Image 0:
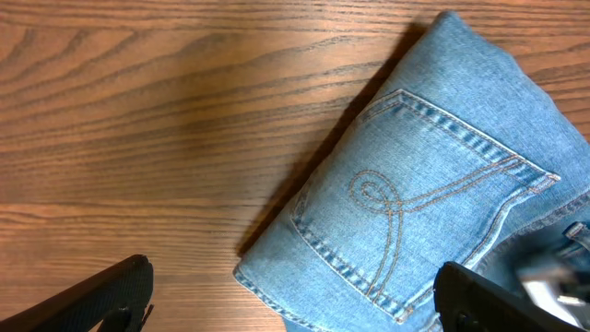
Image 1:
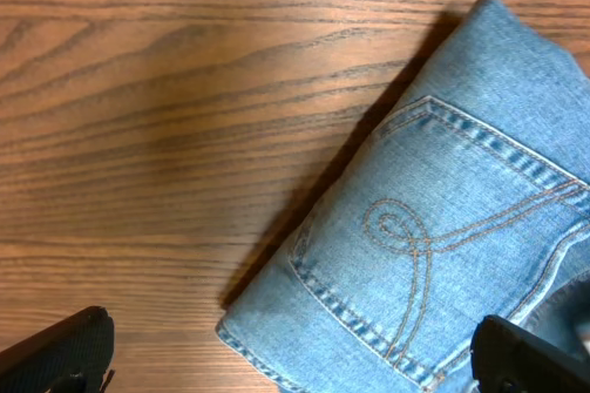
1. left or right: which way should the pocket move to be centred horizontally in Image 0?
left
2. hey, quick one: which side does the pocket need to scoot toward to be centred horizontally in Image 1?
left
